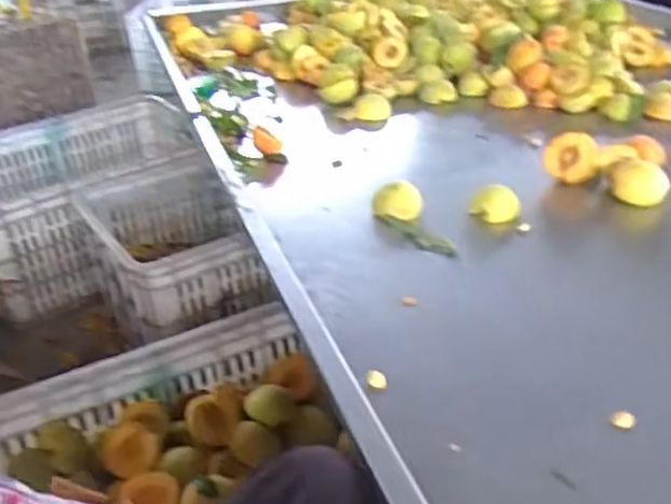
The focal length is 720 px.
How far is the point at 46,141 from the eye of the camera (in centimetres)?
158.8

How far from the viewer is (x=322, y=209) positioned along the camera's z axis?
3.144 ft

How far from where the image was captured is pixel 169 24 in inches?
64.32

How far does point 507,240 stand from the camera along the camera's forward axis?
0.855 meters

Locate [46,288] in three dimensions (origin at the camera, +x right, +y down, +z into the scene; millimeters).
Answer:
(-566, 72, 1413)

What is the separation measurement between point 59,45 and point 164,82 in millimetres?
395

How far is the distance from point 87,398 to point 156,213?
1.725 ft

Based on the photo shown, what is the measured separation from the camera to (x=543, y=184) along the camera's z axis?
97.3 cm

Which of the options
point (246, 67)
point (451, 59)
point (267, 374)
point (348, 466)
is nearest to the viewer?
point (348, 466)

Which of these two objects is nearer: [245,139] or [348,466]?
[348,466]

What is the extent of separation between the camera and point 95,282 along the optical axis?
143.1cm

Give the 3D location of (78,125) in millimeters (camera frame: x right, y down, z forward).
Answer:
(-577, -285, 1621)

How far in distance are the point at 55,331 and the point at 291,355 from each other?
0.671m

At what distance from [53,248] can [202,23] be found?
66.6 centimetres

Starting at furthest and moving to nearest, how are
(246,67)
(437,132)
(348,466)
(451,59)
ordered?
1. (246,67)
2. (451,59)
3. (437,132)
4. (348,466)

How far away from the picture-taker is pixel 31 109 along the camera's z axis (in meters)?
2.193

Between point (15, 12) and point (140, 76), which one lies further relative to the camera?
point (140, 76)

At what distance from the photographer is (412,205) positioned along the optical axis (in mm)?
879

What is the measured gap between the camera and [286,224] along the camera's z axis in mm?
953

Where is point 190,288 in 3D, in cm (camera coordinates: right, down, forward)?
(-24.0, 6.0, 118.9)

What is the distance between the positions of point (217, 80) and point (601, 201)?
0.765 metres

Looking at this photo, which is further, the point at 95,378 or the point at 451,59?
the point at 451,59

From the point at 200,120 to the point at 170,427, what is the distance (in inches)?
18.64
